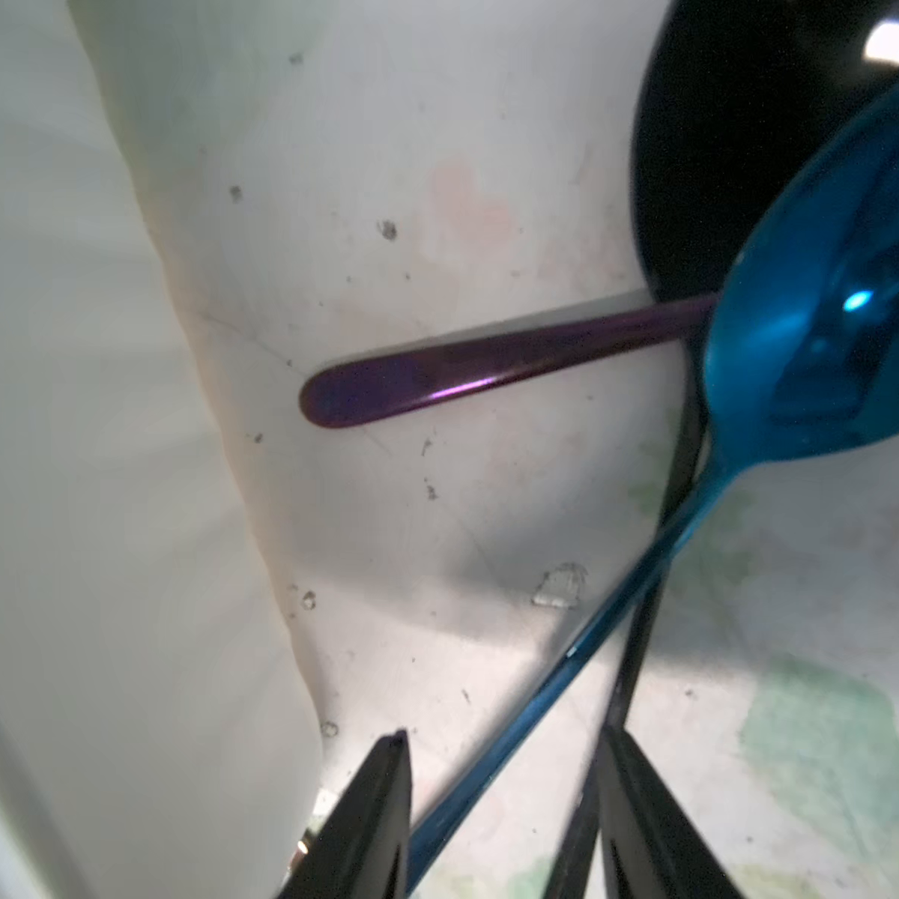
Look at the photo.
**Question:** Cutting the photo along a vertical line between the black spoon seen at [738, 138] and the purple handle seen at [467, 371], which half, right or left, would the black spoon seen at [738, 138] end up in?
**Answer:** right

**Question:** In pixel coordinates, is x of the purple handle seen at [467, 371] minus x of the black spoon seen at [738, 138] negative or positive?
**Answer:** negative

